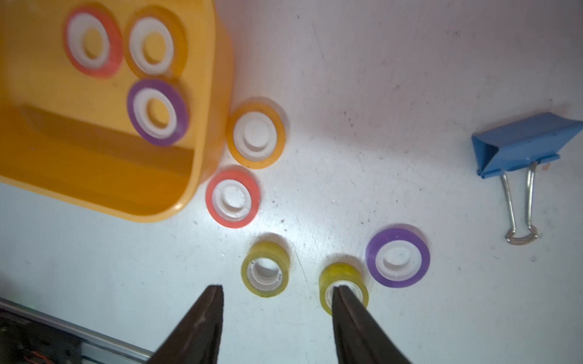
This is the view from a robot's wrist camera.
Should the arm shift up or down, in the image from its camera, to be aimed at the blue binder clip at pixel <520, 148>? Direction: up.
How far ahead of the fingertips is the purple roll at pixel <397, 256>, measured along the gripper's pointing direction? The purple roll at pixel <397, 256>: 8.7 cm.
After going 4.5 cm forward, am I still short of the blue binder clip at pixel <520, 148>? Yes
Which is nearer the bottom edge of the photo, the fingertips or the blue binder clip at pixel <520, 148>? The fingertips are closer to the bottom edge than the blue binder clip at pixel <520, 148>.
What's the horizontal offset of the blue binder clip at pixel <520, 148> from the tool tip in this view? 17.0 cm right, approximately.
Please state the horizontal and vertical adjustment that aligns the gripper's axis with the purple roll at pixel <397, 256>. Go 11.0 cm right and 6.3 cm down.
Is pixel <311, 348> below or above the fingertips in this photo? Pixel <311, 348> appears below the fingertips in the photo.
